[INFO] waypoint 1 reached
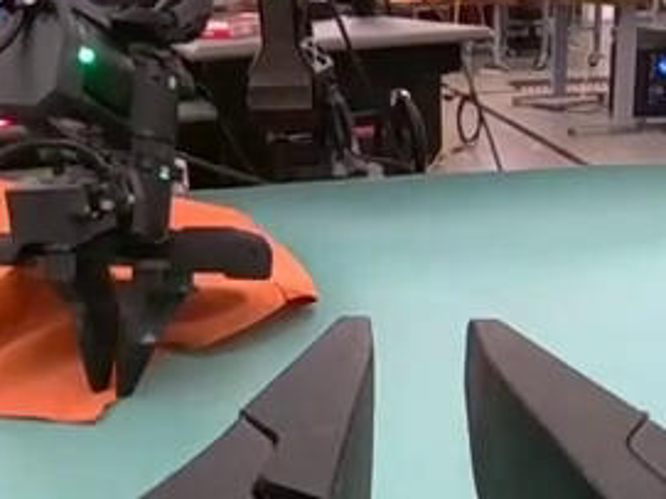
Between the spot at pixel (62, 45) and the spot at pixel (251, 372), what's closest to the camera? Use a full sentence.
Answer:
The nearer to the camera, of the spot at pixel (62, 45) and the spot at pixel (251, 372), is the spot at pixel (62, 45).
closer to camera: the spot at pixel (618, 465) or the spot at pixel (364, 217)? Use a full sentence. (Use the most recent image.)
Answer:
Depth-wise, of the spot at pixel (618, 465) and the spot at pixel (364, 217), the nearer is the spot at pixel (618, 465).
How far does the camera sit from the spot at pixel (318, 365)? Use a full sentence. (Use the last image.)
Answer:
Along the camera's viewing axis, the spot at pixel (318, 365) is 8.8cm out.
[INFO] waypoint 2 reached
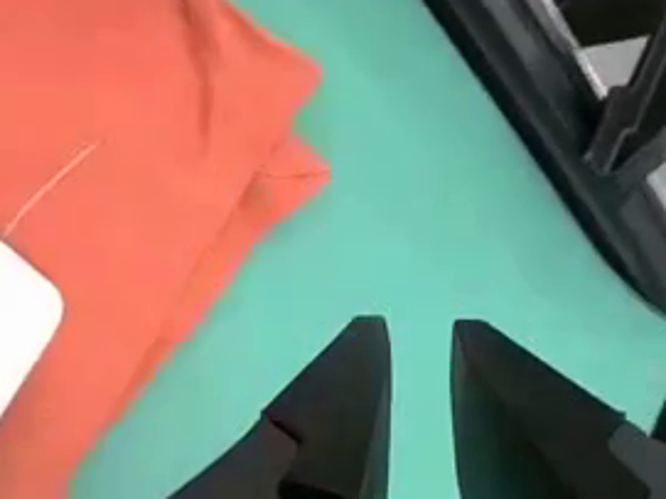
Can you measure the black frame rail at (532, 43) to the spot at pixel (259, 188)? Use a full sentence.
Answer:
The distance from the black frame rail at (532, 43) to the spot at pixel (259, 188) is 9.4cm.
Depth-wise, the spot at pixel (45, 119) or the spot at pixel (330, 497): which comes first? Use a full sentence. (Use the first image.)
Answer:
Of the spot at pixel (330, 497) and the spot at pixel (45, 119), the one nearer the lens is the spot at pixel (330, 497).
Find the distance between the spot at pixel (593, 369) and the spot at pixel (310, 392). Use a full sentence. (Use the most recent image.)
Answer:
Measured point to point, the spot at pixel (593, 369) and the spot at pixel (310, 392) are 19.5cm apart.
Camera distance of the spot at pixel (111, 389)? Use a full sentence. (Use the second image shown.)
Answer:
The camera is separated from the spot at pixel (111, 389) by 17.0cm.
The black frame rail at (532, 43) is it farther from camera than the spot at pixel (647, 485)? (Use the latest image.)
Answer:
Yes.
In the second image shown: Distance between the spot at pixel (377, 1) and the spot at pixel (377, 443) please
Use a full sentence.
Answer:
In the real scene, the spot at pixel (377, 1) and the spot at pixel (377, 443) are separated by 16.0cm, point to point.
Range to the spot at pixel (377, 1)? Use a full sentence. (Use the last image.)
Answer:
From where the picture was taken, the spot at pixel (377, 1) is about 21.4cm away.
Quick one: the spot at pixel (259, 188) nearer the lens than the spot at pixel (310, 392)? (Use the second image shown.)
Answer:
No.
